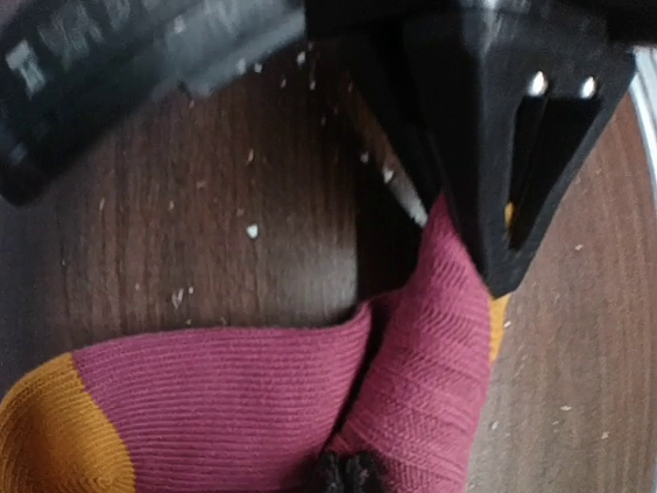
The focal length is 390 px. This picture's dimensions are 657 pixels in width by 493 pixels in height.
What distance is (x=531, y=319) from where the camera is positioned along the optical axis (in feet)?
0.414

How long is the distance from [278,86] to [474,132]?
73 mm

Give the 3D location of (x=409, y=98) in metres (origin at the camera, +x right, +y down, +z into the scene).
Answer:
(0.019, -0.035, 0.087)

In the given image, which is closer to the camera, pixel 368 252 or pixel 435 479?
pixel 435 479

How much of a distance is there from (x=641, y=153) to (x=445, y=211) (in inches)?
6.19

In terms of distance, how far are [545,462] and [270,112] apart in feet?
0.527

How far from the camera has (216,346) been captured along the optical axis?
0.093 m

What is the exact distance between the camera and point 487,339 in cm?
9.1

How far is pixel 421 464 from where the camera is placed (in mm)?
79

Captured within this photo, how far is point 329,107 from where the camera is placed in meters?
0.121

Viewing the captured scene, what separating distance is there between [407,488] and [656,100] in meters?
0.257

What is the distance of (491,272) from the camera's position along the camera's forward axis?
0.096 metres

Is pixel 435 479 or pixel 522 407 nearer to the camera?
pixel 435 479

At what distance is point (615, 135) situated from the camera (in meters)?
0.156

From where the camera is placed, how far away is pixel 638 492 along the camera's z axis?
130 millimetres

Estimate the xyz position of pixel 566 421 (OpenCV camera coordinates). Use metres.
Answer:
(0.094, 0.068, 0.124)

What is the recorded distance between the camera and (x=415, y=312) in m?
0.093

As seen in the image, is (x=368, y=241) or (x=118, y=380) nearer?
(x=118, y=380)

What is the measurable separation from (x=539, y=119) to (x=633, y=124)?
0.133 metres

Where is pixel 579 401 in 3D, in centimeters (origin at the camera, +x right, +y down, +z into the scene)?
(10.1, 6.1, 12.7)

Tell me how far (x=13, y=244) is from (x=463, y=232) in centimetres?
12.8
